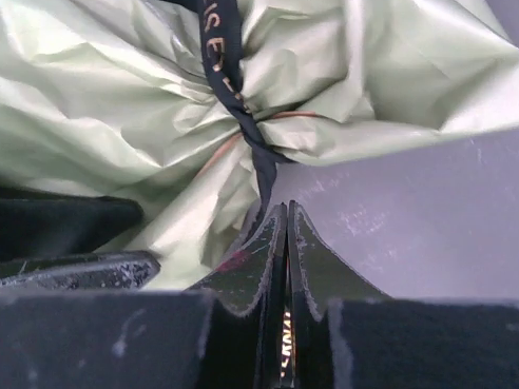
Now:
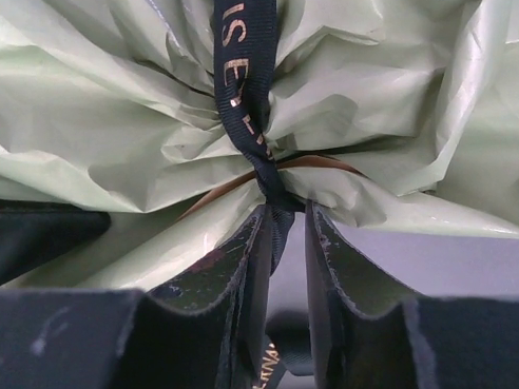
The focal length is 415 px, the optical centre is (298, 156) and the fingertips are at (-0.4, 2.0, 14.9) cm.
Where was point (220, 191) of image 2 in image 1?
[220, 151]
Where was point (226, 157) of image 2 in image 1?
[220, 121]
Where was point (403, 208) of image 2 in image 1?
[347, 133]
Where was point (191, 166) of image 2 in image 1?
[195, 132]
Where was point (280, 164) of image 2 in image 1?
[258, 121]
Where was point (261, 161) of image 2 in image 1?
[242, 115]
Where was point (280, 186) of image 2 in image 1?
[260, 138]
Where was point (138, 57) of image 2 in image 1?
[153, 52]
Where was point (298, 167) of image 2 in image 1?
[271, 120]
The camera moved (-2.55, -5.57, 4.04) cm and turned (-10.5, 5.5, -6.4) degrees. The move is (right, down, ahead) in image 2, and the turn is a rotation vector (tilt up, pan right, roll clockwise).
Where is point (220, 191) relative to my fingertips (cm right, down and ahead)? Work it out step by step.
Match in image 1: (220, 151)
Lens distortion: small
With the camera's turn undone = (220, 151) rotated by (10.5, -5.5, 6.4) degrees = (181, 62)
Shift in y = 62 − 191 = -129 px
Pixels from centre = 62 − 156 = -94 px
Depth = (focal length × move down − pixels from centre × move ahead) / shift = (415 × (-5.57) − (-94) × 4.04) / (-129) = (-2311.55 − (-379.76)) / (-129) = -1931.79 / (-129) = 15.0 cm
Right of the camera = (x − centre x) × depth / focal length = (220 − 298) × 15.0 / 415 = -2.8 cm
Down from the camera = (y − centre y) × depth / focal length = (191 − 156) × 15.0 / 415 = 1.3 cm
From the fingertips = (right, down, depth) − fingertips = (-2.8, 1.3, 15.0) − (-0.4, 2.0, 14.9) = (-2.4, -0.7, 0.1) cm
Would closing now pinch that exact spot? maybe
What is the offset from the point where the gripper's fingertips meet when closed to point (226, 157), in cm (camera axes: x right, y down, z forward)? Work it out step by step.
Match in image 1: (220, 121)
Lens distortion: small
With the camera's turn undone = (220, 121) rotated by (10.5, -5.5, 6.4) degrees = (183, 29)
Shift in y = 29 − 157 = -128 px
Pixels from centre = 29 − 156 = -127 px
Depth = (focal length × move down − pixels from centre × move ahead) / shift = (415 × (-5.57) − (-127) × 4.04) / (-128) = (-2311.55 − (-513.08)) / (-128) = -1798.47 / (-128) = 14.1 cm
Right of the camera = (x − centre x) × depth / focal length = (226 − 298) × 14.1 / 415 = -2.4 cm
Down from the camera = (y − centre y) × depth / focal length = (157 − 156) × 14.1 / 415 = 0.0 cm
From the fingertips = (right, down, depth) − fingertips = (-2.4, 0.0, 14.1) − (-0.4, 2.0, 14.9) = (-2.0, -2.0, -0.8) cm
Would closing now pinch that exact spot? no
